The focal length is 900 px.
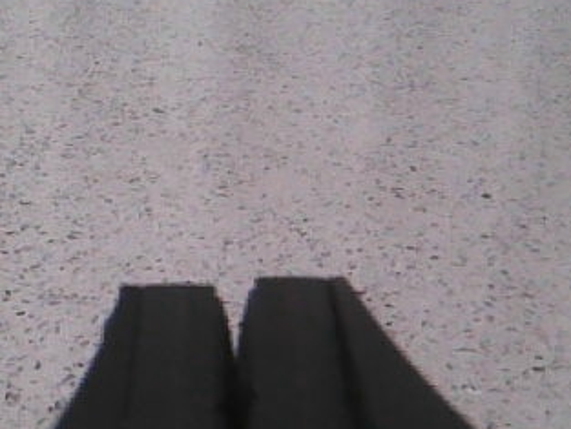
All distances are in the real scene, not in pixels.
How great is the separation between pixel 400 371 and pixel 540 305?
0.622 feet

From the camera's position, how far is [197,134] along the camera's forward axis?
1.111 ft

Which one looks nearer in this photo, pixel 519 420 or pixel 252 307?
pixel 252 307

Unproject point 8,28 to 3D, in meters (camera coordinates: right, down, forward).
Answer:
(-0.132, -0.088, 0.414)

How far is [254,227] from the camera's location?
29.0cm

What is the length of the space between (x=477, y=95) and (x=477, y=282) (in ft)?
0.431

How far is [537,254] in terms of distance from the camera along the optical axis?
0.289m

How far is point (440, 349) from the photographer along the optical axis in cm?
25.0

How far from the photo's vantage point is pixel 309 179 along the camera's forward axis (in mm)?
317

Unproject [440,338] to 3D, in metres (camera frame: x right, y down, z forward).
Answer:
(0.041, 0.033, 0.253)

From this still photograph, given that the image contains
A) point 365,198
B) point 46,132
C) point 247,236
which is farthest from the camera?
point 46,132

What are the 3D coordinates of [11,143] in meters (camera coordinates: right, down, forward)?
(-0.100, -0.026, 0.323)

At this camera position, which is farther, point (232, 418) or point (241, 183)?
point (241, 183)

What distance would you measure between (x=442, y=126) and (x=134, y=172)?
0.125 metres

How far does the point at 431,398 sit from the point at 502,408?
0.157 meters

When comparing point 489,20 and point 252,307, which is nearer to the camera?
point 252,307

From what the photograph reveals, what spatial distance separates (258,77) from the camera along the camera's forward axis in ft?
1.268

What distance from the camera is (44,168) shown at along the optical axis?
0.310 m

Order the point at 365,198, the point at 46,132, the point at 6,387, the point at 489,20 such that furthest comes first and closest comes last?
the point at 489,20 → the point at 46,132 → the point at 365,198 → the point at 6,387

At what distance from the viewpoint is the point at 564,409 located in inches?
9.28

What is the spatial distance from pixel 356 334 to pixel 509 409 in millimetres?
149

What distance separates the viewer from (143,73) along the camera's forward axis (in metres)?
0.381
